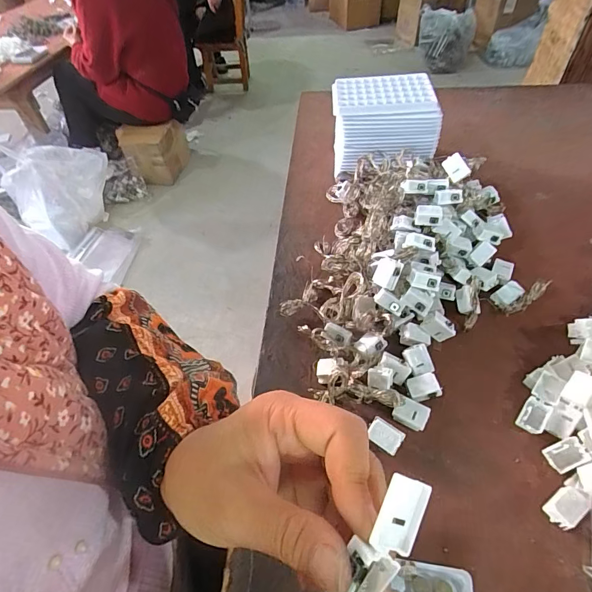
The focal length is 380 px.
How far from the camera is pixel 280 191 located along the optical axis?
1.738 metres

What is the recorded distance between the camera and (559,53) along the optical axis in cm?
113.2

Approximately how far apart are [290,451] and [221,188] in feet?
5.855

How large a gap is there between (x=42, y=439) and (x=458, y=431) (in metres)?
0.292

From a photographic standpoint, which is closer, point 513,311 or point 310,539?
point 310,539

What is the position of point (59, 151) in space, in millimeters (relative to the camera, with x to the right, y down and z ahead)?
(-885, -541, 1435)

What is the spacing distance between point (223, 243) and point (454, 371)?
1.355m

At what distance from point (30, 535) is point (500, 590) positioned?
0.924 feet

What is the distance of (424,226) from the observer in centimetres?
39.0

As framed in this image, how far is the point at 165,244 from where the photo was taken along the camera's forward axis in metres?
1.559

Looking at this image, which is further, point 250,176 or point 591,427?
point 250,176

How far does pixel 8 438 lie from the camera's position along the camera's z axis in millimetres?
170

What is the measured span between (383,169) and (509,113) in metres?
0.345

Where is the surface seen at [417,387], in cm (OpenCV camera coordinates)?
(10.4, 7.8, 32.8)

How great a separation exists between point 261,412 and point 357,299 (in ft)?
0.713

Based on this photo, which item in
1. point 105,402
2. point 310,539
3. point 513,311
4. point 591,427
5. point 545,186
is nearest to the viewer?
point 310,539

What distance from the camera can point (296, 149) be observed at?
617mm

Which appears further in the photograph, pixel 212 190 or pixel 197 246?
pixel 212 190

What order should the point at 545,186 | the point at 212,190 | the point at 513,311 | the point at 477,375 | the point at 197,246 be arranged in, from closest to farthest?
the point at 477,375 → the point at 513,311 → the point at 545,186 → the point at 197,246 → the point at 212,190

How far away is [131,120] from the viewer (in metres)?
1.627

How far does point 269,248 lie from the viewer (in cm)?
153.0

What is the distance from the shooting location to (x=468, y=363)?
0.354m

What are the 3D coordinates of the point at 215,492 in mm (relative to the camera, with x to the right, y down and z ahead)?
(-36, 87, 170)
